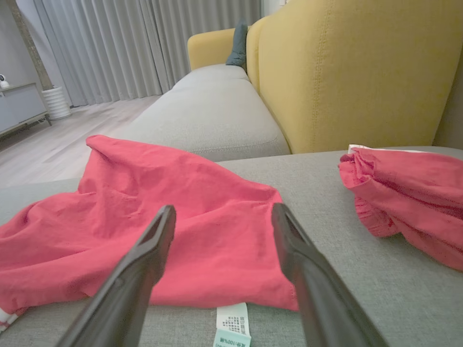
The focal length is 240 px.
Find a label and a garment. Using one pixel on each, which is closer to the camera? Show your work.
Label: at (234, 325), depth ≈ 18.5 cm
Garment: at (104, 217), depth ≈ 28.2 cm
Compare the depths: 18.5 < 28.2
Answer: label
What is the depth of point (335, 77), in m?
0.469
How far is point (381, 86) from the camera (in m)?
0.465
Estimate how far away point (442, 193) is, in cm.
19.1
